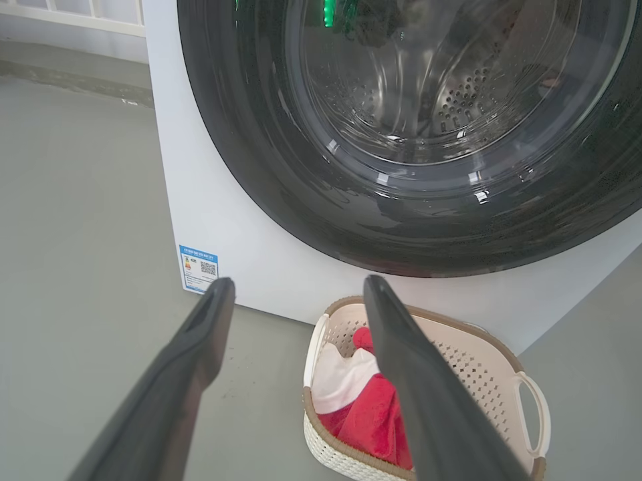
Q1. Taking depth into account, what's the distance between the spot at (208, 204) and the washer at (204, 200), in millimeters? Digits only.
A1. 8

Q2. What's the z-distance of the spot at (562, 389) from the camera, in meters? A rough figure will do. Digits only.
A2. 0.65

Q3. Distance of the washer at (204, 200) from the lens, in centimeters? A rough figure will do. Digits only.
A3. 46

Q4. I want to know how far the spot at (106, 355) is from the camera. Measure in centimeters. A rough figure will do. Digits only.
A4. 47

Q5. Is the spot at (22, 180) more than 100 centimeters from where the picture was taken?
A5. No.

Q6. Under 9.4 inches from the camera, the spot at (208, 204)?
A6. No.

